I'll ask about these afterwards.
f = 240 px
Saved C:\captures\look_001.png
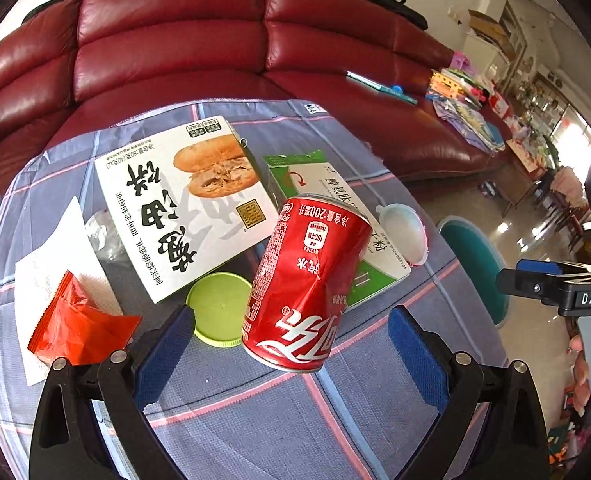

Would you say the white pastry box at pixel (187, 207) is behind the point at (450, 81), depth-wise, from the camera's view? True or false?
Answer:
false
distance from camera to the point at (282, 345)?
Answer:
11.2 centimetres
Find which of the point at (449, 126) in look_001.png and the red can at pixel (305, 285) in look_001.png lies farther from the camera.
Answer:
the point at (449, 126) in look_001.png
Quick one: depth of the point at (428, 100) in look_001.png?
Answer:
107.9 centimetres
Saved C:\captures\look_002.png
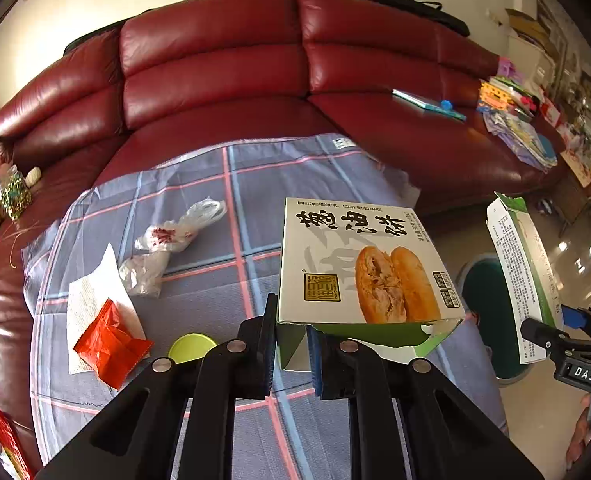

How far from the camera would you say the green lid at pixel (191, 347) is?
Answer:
19.2 centimetres
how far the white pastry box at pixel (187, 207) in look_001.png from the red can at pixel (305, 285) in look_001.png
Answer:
7.9 centimetres
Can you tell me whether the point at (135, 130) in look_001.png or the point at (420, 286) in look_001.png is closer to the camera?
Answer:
the point at (420, 286) in look_001.png
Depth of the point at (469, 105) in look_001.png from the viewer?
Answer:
101.8 centimetres
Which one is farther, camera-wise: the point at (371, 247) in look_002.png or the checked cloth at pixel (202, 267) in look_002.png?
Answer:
the checked cloth at pixel (202, 267) in look_002.png
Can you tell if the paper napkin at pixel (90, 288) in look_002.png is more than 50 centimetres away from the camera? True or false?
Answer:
false
